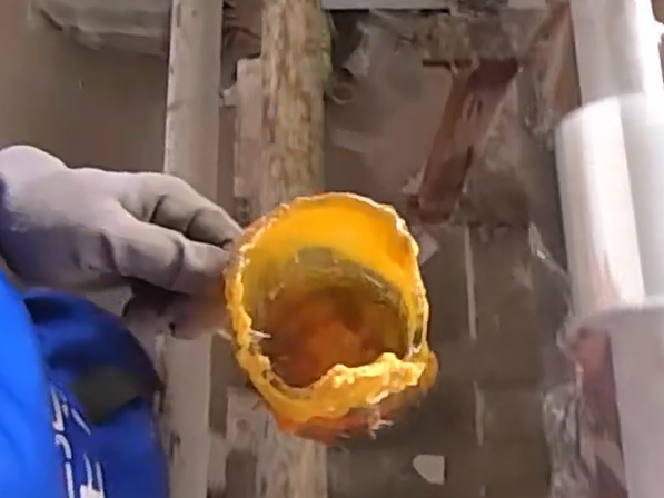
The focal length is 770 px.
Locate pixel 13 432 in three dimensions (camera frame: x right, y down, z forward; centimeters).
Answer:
(-11.6, 6.7, 28.3)

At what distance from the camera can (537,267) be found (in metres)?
1.359

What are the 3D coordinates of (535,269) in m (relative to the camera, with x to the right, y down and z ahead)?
(0.363, 0.037, 1.357)

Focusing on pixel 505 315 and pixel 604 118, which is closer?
pixel 604 118

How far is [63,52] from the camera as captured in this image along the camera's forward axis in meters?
1.658

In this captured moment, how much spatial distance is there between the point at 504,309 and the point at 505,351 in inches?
2.72

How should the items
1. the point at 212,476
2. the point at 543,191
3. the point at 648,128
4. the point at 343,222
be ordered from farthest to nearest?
the point at 543,191 → the point at 212,476 → the point at 648,128 → the point at 343,222

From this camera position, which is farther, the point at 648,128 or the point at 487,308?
the point at 487,308

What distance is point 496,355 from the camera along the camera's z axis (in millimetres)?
1231

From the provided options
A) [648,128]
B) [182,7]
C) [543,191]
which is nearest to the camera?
[648,128]

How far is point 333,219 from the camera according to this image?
0.332 m

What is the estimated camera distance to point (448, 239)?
1.223 meters

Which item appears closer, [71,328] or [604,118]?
[604,118]

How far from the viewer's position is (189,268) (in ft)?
1.057

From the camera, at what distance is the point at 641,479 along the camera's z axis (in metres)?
0.334

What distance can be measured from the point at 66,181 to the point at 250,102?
3.259ft

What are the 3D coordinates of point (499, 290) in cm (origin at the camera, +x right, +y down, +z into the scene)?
(27.5, 6.8, 124.6)

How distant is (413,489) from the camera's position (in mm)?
1336

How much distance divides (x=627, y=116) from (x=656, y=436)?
15.3 cm

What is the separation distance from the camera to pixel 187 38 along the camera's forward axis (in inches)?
30.87

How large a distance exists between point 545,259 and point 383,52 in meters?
0.552

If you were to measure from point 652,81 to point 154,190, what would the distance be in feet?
0.809

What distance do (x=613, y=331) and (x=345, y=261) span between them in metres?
0.131
